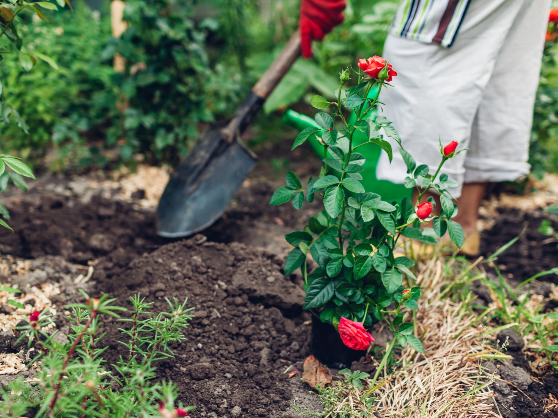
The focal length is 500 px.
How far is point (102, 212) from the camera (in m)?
1.259
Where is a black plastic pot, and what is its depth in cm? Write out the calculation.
Pixel: (331, 345)
Edge pixels: (309, 309), (350, 366)
Apparent span = sqrt((350 - 309)^2 + (366 - 309)^2) = 70 px
Real span: about 12.3 cm
Distance = focal length * real span / apparent span = 500 * 12.3 / 70 = 87.9 cm
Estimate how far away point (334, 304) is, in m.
0.857
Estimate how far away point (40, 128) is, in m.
1.398
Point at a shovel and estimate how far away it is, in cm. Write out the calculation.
Pixel: (217, 161)
Edge pixels: (168, 236), (299, 35)
Apparent span = sqrt((299 - 168)^2 + (236 - 35)^2) = 240 px
Real span: about 61.2 cm
Distance = focal length * real span / apparent span = 500 * 61.2 / 240 = 127.5 cm
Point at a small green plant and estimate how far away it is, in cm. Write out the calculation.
Pixel: (364, 219)
Edge pixels: (359, 60), (373, 381)
Apparent span = sqrt((373 - 359)^2 + (381 - 60)^2) = 321 px
Real span: about 52.7 cm
Distance = focal length * real span / apparent span = 500 * 52.7 / 321 = 82.1 cm
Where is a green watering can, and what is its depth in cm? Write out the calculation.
Pixel: (366, 150)
Edge pixels: (286, 110), (409, 198)
Apparent span = sqrt((409 - 286)^2 + (198 - 110)^2) = 151 px
Real span: about 35.9 cm
Distance = focal length * real span / apparent span = 500 * 35.9 / 151 = 118.9 cm
